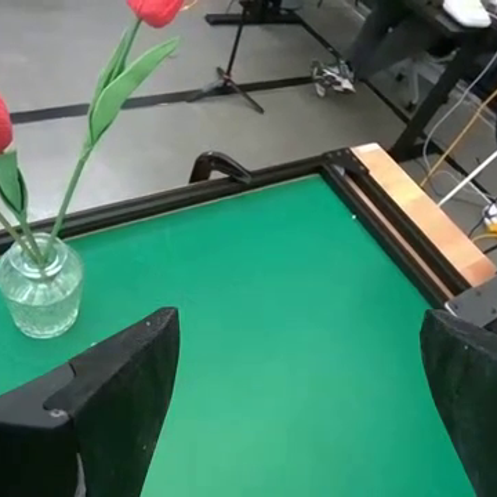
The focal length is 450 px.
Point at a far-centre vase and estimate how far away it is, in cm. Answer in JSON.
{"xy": [40, 289], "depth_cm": 38.0}
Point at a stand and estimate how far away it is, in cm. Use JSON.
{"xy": [224, 87], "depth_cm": 230.7}
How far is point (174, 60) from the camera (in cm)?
233.3
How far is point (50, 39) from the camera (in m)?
2.15
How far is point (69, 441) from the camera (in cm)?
6.1
